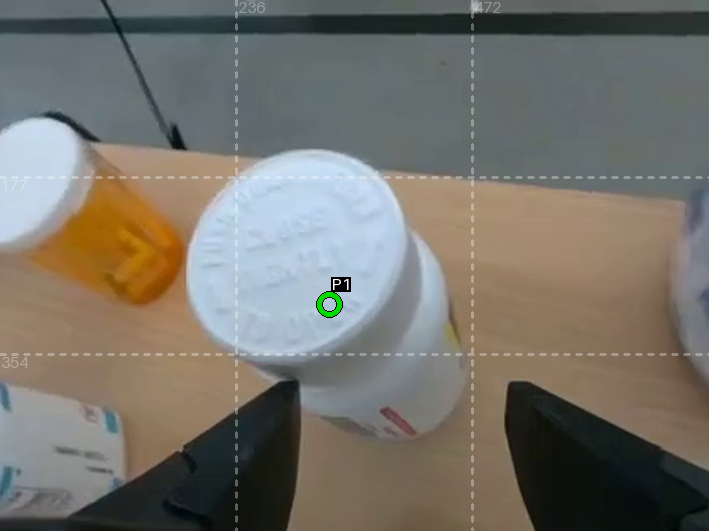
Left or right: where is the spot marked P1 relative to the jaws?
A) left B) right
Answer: A) left
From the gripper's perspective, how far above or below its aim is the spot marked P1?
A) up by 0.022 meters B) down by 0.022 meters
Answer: A) up by 0.022 meters
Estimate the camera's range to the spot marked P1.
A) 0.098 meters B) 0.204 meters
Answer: A) 0.098 meters
